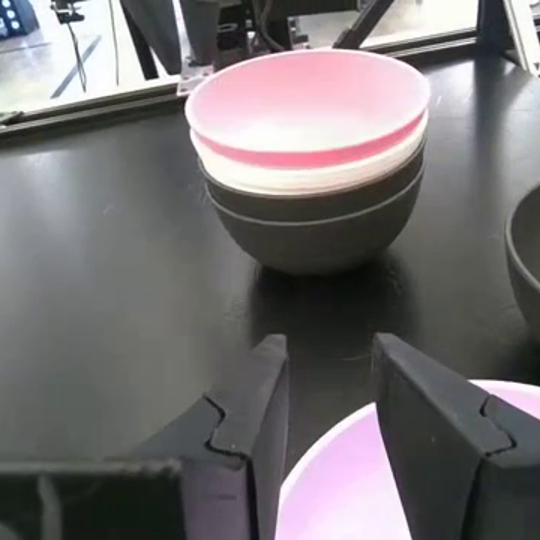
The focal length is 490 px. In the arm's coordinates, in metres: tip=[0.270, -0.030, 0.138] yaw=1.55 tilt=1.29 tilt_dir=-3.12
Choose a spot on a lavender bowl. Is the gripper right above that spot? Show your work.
Lavender bowl: at (344, 483)
Spot straight below the gripper: below the image
Error right in the image: about -0.002 m
Error up in the image: about 0.024 m
Image right, in the arm's axes = (cos(yaw), sin(yaw)) = (cos(1.55), sin(1.55)) = (0.021, 1.000)
Image up, in the arm's axes = (-sin(yaw), cos(yaw)) = (-1.000, 0.021)
Move = error right * image right + error up * image up = -0.002 * (0.021, 1.000) + 0.024 * (-1.000, 0.021) = (-0.024, -0.001) m
New position = tip + move = (0.270, -0.030) + (-0.024, -0.001) = (0.246, -0.031) m
Distance to move = sqrt((-0.024)^2 + (-0.001)^2) = 0.024 m
Lined up (within 0.02 m)? 0.024 >= 0.02, so no
